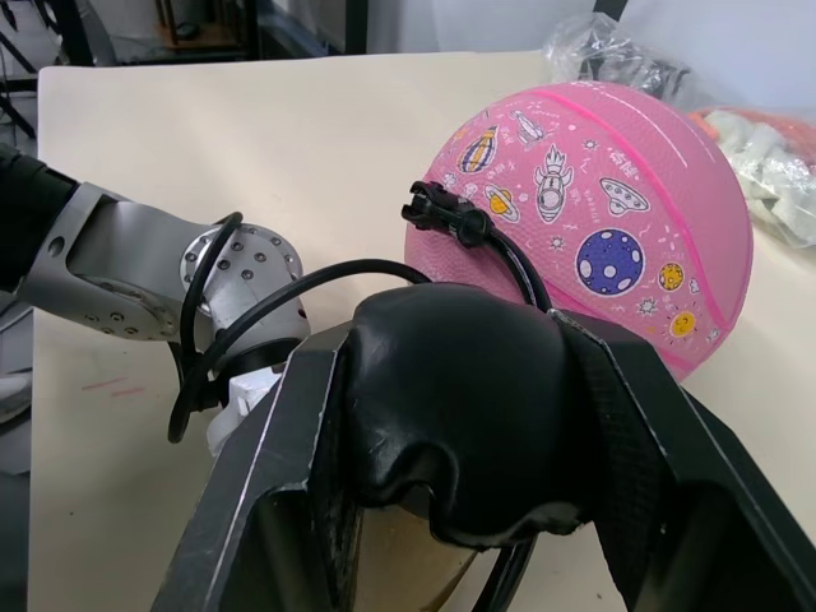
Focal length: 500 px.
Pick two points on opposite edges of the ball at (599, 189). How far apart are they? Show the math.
Real span: about 15.4 cm
Opposite edges: (505, 99), (734, 320)
Apparent span = sqrt((734 - 505)^2 + (320 - 99)^2) = 318 px
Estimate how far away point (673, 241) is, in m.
0.203
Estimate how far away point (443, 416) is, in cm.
6.7
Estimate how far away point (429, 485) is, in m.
0.066
